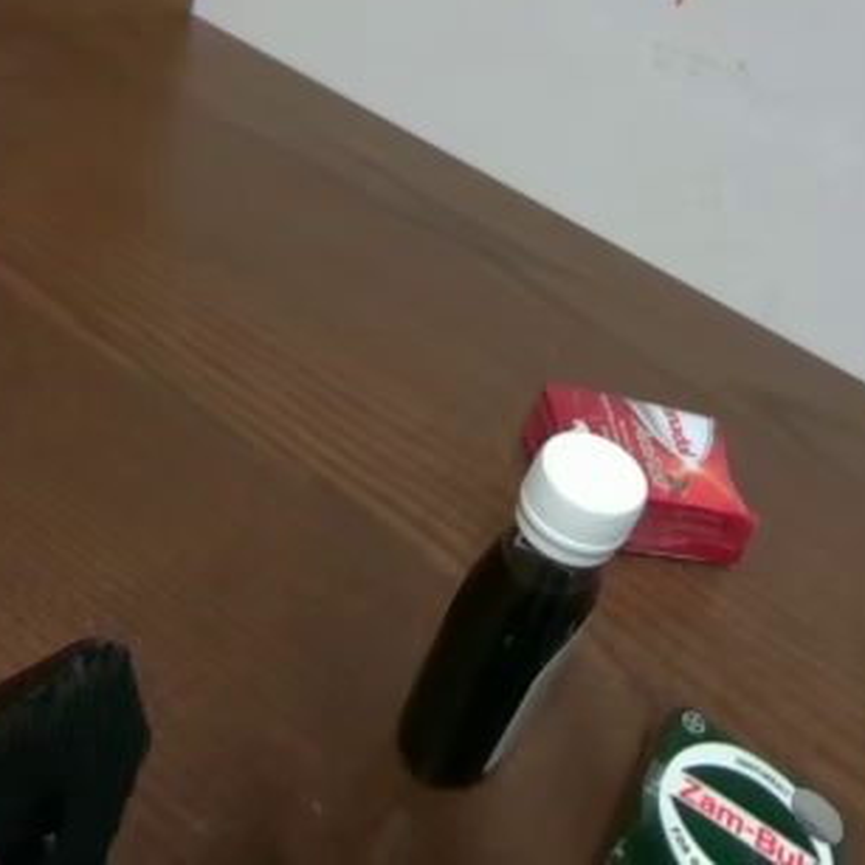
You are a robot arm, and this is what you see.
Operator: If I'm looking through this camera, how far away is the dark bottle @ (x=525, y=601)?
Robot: 22.9 centimeters
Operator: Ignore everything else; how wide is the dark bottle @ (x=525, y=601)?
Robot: 3.1 centimeters
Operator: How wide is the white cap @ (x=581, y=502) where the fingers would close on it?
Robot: 2.9 centimeters
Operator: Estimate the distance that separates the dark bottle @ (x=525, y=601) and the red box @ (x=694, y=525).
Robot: 16.2 centimeters
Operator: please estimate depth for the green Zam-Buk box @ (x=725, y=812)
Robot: 26.3 centimeters
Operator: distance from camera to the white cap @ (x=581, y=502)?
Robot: 21.7 centimeters
